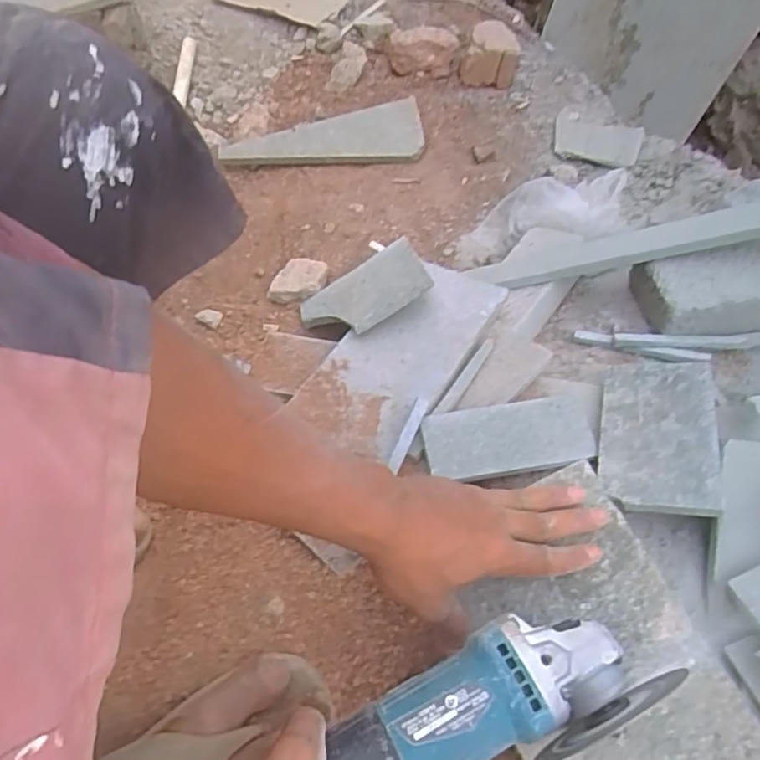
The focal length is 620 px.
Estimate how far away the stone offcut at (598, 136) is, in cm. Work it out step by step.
Opposite edges: (554, 127), (640, 151)
Actual size: about 13.1 cm
Size in pixels = sqrt((640 - 554)^2 + (151 - 127)^2) = 89 px
Distance = focal length * actual size / size in pixels = 620 * 13.1 / 89 = 91.3 cm
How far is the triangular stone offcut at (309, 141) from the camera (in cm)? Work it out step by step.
Opposite edges: (222, 163), (419, 113)
Actual size: about 29.6 cm
Size in pixels = sqrt((419 - 222)^2 + (163 - 113)^2) = 203 px
Distance = focal length * actual size / size in pixels = 620 * 29.6 / 203 = 90.4 cm
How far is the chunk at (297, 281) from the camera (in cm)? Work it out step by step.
Opposite edges: (271, 282), (326, 282)
Actual size: about 6.8 cm
Size in pixels = 326 - 271 = 55 px
Distance = focal length * actual size / size in pixels = 620 * 6.8 / 55 = 76.7 cm
